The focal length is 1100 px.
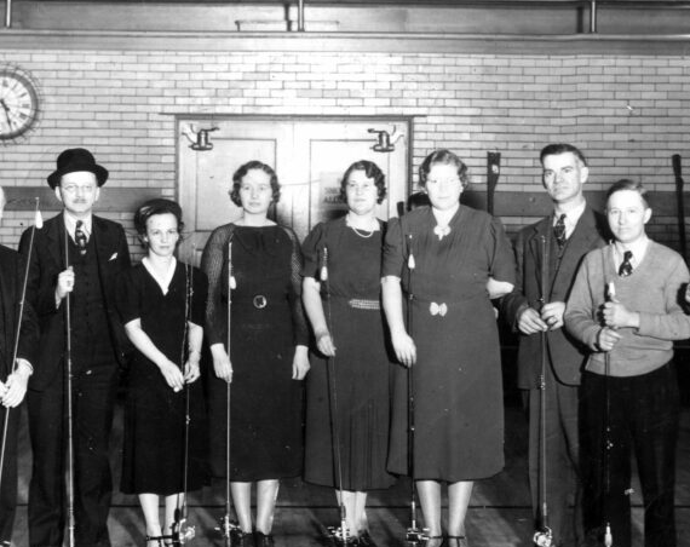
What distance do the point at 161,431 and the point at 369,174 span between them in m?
1.48

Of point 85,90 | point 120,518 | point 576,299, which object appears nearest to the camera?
point 576,299

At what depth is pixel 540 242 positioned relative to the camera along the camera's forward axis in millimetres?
4910

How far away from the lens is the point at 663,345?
14.7 feet

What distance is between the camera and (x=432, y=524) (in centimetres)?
487

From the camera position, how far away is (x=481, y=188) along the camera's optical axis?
955 centimetres

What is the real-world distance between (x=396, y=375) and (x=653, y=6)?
20.0ft

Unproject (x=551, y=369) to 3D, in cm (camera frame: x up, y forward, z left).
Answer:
(-42, 478, -89)

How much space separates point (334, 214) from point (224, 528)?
5.03 m

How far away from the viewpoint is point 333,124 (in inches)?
378

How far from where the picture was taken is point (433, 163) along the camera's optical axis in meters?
4.77

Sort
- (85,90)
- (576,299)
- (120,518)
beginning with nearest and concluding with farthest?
(576,299), (120,518), (85,90)

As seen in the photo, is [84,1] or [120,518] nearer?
[120,518]

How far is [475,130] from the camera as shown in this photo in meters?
9.62

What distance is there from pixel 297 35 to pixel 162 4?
4.00ft

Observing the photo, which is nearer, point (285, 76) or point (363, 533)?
point (363, 533)

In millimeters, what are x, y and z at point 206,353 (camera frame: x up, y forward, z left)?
(-389, 5269, 670)

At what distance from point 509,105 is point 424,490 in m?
5.43

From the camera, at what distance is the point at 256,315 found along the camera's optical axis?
501 centimetres

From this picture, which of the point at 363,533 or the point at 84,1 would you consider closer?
the point at 363,533

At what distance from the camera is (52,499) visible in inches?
187

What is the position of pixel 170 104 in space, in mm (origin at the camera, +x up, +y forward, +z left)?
(1469, 9517, 1524)

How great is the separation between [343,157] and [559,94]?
194 centimetres
